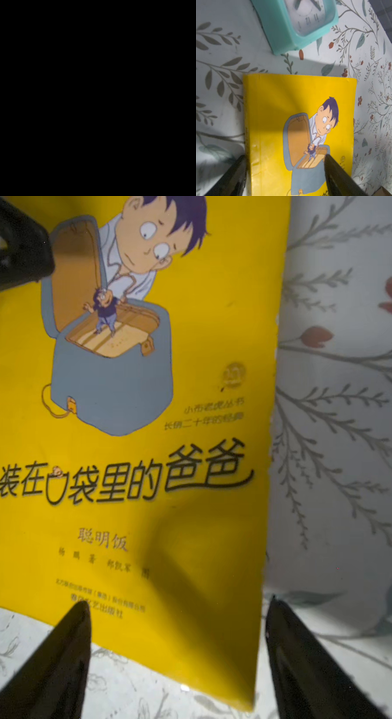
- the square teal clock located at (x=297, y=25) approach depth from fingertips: 29mm
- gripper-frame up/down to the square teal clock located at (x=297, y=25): 96mm up
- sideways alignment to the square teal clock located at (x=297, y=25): 9mm to the right
